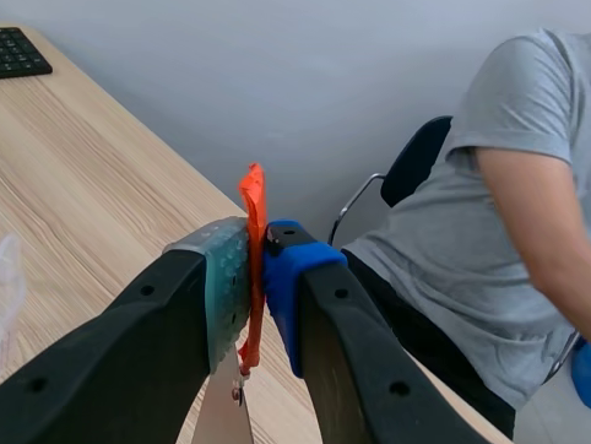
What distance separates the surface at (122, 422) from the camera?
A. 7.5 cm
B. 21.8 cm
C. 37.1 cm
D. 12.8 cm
A
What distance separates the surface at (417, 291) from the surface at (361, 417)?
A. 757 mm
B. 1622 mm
A
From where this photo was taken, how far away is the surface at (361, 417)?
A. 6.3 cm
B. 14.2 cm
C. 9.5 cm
A
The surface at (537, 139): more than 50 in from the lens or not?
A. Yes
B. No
B
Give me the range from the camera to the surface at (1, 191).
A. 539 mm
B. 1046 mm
A
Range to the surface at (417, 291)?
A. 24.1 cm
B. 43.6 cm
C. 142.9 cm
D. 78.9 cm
D
